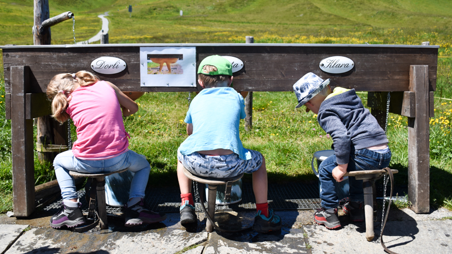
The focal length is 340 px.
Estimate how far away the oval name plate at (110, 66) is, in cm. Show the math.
Opposite edges: (90, 63), (125, 67)
True span: about 31.7 cm
Span in the image = sqrt((125 - 90)^2 + (67 - 63)^2) = 35 px
Depth = focal length * true span / span in the image = 340 * 31.7 / 35 = 307.9 cm
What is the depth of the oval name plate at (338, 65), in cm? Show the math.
Opposite edges: (319, 64), (354, 64)
True span: about 31.4 cm
Span in the image = 354 - 319 = 35 px
Depth = focal length * true span / span in the image = 340 * 31.4 / 35 = 305.0 cm
